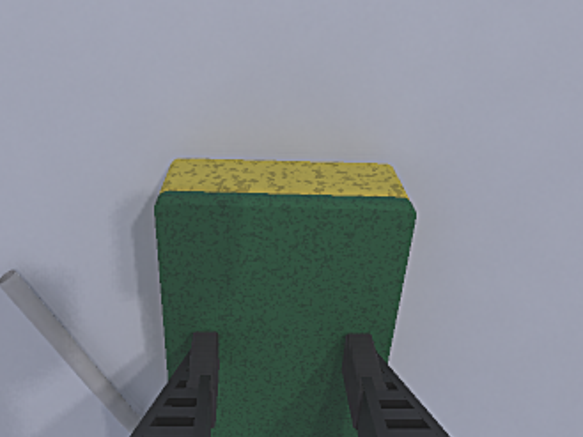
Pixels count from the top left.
Question: Within 0.04 m, is the end effector aimed at the sponge @ (280, 292)? Return a boolean.
Answer: True

Question: From this vantage point, how far off is the sponge @ (280, 292), in m?
Answer: About 0.133 m

